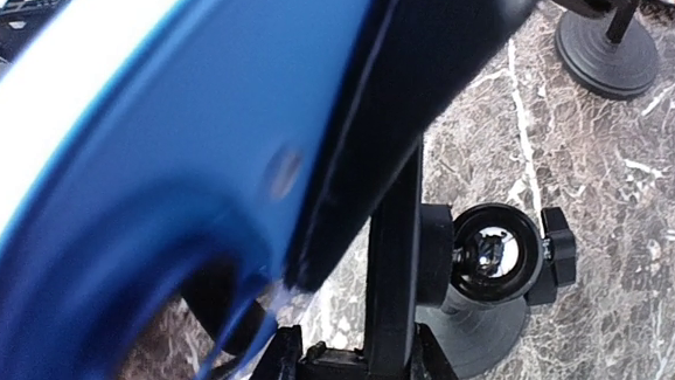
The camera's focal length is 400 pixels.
- am i left of the clamp stand near column 609, row 54
Write 1 for yes and 0 for no.
- 1
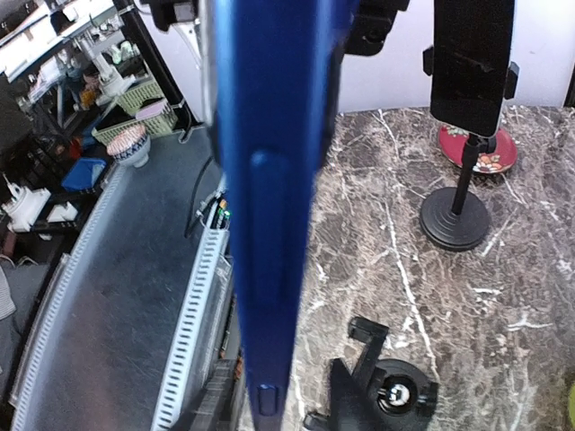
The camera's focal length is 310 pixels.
- am i left of the phone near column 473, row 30
Write 1 for yes and 0 for no.
- 1
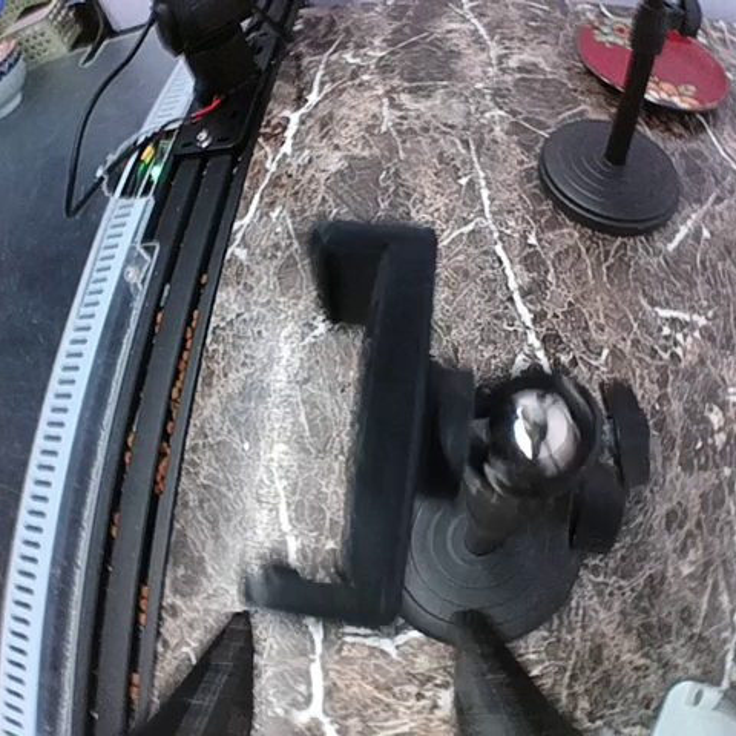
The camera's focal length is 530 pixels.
- am i left of the clamp stand near column 604, row 172
Write 1 for yes and 0 for no.
- 1
